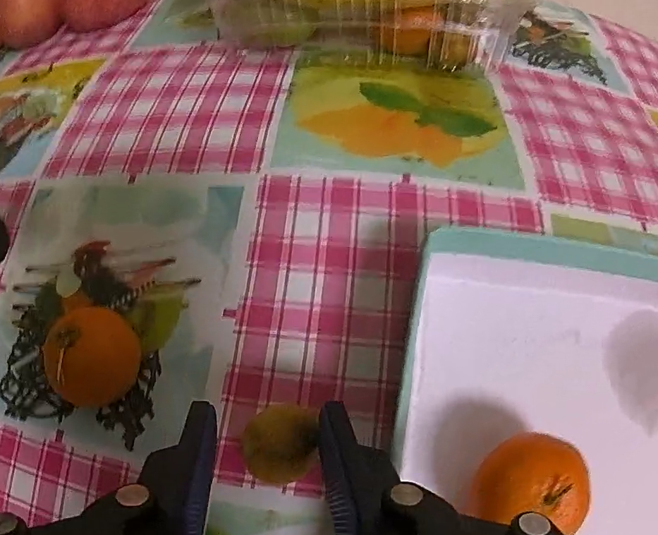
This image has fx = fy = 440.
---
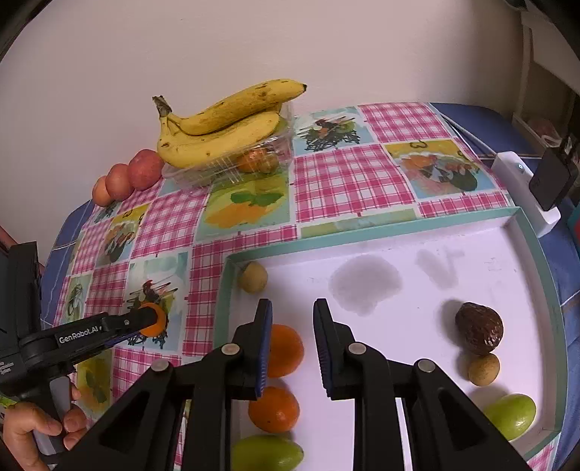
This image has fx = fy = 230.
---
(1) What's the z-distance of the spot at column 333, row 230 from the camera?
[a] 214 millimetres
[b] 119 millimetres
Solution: a
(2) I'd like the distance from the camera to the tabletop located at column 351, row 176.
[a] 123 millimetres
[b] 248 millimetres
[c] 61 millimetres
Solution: b
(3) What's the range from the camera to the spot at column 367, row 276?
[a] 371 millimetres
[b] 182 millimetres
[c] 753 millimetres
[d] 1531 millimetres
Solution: b
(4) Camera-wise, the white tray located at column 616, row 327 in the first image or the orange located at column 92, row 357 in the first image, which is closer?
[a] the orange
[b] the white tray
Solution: a
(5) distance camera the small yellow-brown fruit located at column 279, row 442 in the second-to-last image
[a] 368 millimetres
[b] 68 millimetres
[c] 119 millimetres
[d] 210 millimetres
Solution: c
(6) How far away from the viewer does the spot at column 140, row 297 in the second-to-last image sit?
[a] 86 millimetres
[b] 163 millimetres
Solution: b
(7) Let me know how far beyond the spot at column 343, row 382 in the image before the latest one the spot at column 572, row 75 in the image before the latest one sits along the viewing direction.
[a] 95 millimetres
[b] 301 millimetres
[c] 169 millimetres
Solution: a
